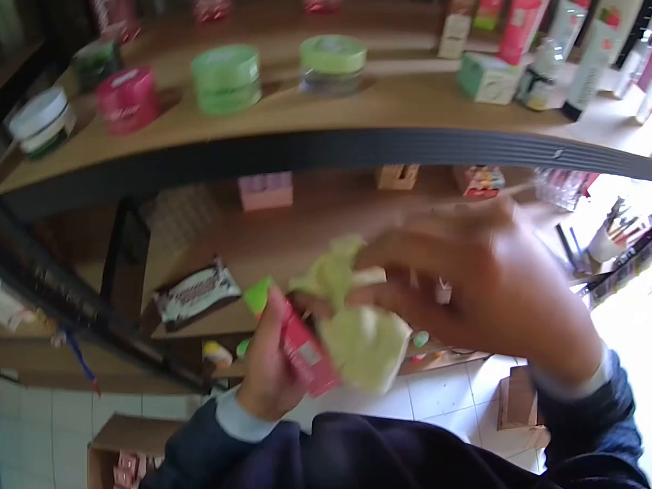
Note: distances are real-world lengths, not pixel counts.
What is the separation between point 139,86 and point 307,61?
0.133 meters

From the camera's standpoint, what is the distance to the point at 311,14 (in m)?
0.386

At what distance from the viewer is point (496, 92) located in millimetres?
259

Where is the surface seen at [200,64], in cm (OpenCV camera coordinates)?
(-9.5, -13.9, 21.5)

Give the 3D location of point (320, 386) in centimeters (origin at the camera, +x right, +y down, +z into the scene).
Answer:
(-0.5, 12.7, 27.8)

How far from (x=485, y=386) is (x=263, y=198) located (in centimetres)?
130.5

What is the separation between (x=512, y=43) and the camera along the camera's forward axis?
275 millimetres

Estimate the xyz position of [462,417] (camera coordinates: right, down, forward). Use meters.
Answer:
(0.604, 0.752, 1.225)

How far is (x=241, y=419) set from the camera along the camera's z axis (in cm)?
27.3

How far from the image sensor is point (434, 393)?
4.259 feet

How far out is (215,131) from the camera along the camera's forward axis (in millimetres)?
226

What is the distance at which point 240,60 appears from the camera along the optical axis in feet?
0.716

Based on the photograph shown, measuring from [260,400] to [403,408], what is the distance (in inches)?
45.72

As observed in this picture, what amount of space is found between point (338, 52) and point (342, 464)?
330 mm

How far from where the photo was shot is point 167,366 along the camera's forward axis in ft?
2.868

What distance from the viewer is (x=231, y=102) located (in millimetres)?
228
